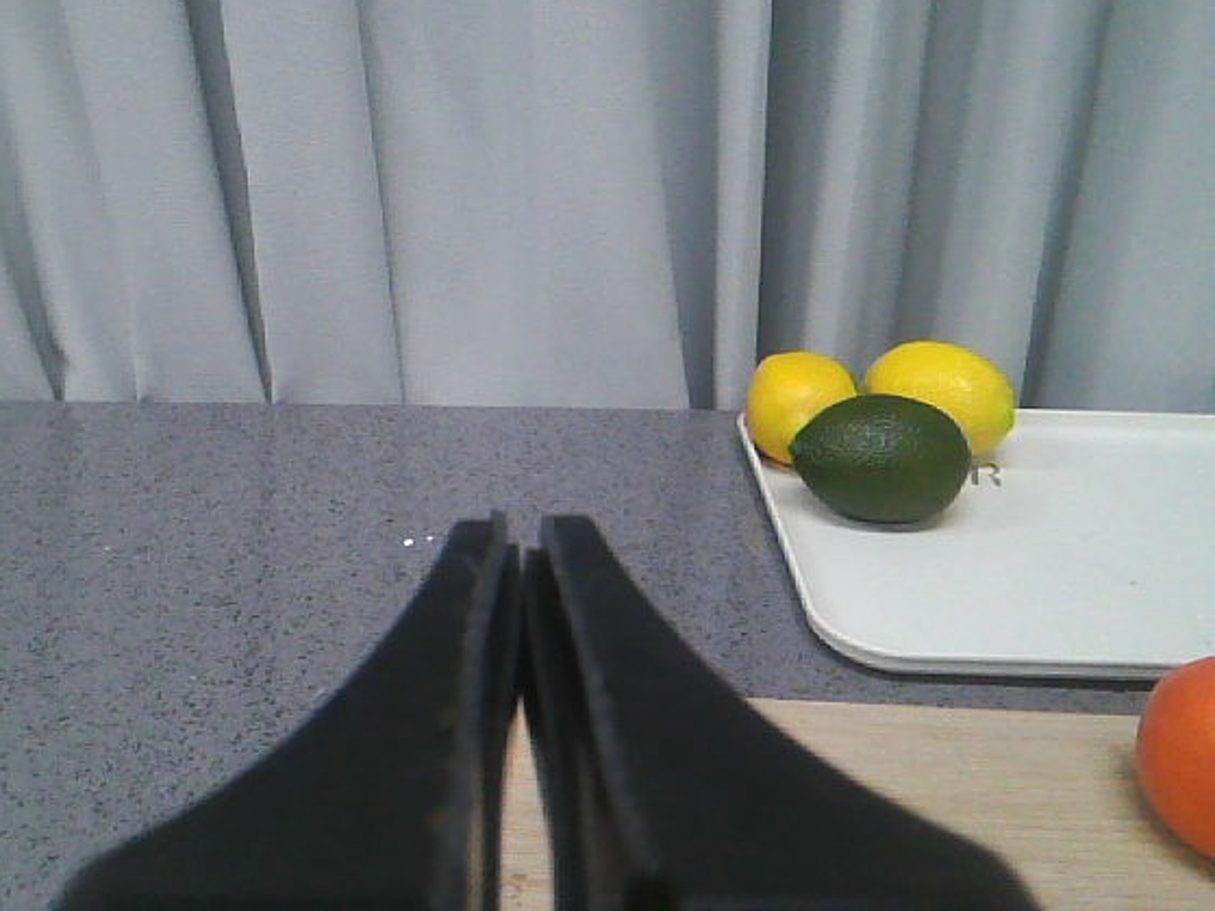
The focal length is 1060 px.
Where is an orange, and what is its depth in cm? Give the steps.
Location: (1179, 716)
Edge pixels: (1175, 668), (1175, 833)
Size in the image = 833 - 668 = 165 px
Actual size ≈ 5.0 cm
Distance from the camera = focal length × actual size / size in the image = 1060 × 5.0 / 165 = 32.1 cm
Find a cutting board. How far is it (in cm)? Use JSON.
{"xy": [1037, 785], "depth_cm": 36.2}
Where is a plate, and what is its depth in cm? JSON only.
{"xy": [1068, 564], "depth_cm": 51.8}
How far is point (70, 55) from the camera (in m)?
0.626
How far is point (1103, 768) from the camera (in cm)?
37.0
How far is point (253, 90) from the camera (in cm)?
62.2
